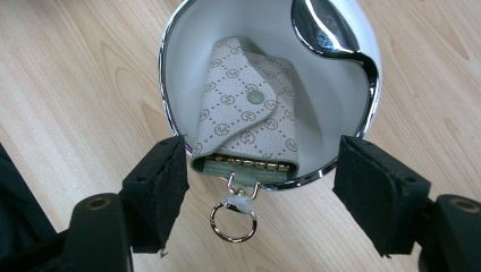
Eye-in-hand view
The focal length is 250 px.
Operator: i wonder if the beige patterned key pouch is wider than 100 mm
(Y/N)
Robot: N.
Operator: How far off is the beige patterned key pouch from whoever took this picture?
Robot: About 141 mm.
